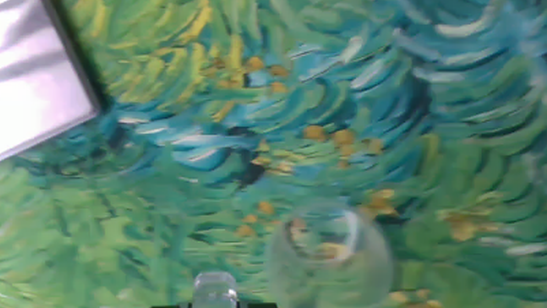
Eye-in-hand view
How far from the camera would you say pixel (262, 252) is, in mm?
460 millimeters
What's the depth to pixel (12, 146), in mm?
457 millimeters
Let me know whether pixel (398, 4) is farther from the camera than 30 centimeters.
Yep
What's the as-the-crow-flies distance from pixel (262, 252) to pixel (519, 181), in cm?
18.5 centimeters
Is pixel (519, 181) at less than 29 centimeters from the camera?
Nope
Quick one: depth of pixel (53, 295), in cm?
47.9 centimeters
